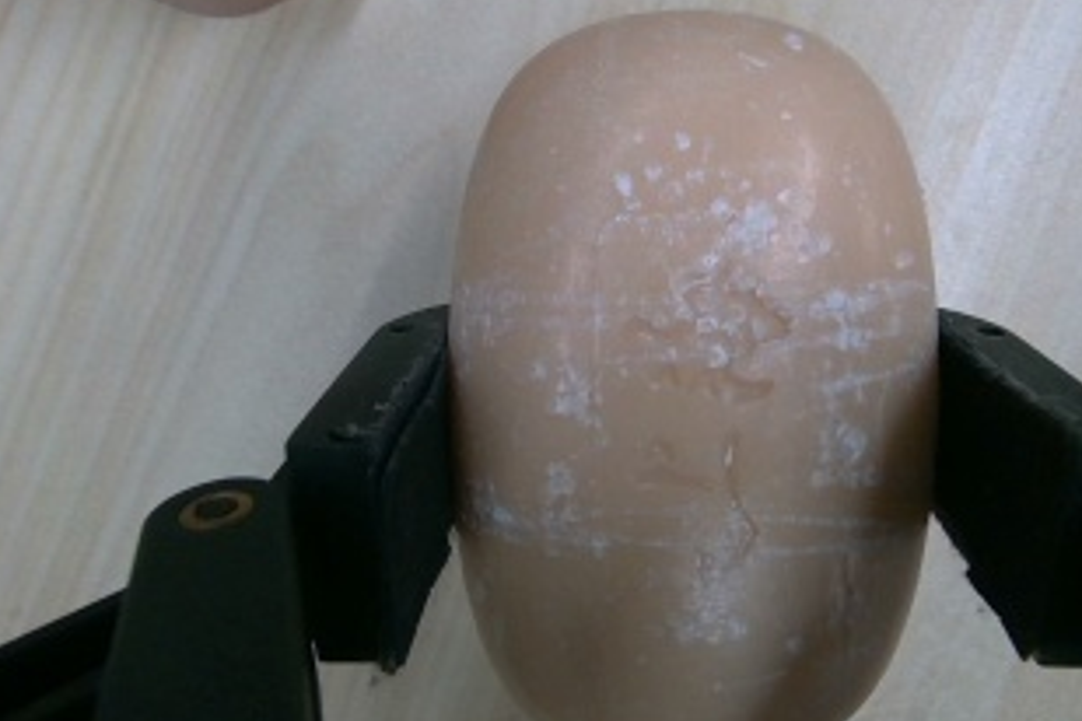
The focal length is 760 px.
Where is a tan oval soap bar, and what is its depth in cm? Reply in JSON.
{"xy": [695, 309], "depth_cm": 7.3}
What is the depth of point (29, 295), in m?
0.135
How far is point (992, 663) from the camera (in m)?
0.138
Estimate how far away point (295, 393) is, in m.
0.136
